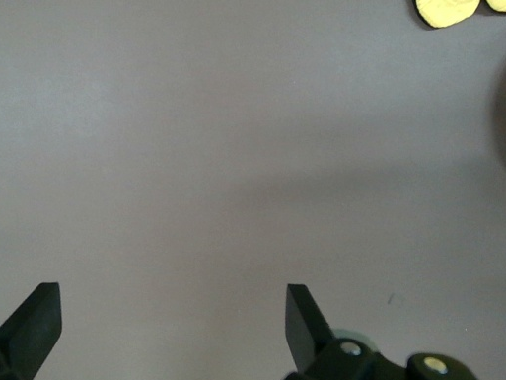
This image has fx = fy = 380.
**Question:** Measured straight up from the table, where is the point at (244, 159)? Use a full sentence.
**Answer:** The point at (244, 159) is 0.0 centimetres above the table.

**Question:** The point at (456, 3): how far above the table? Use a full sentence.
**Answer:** Relative to the table, the height of the point at (456, 3) is 1.6 centimetres.

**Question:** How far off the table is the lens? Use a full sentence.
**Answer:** The camera is 57.5 centimetres above the table.

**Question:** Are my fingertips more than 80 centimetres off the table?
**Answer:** No

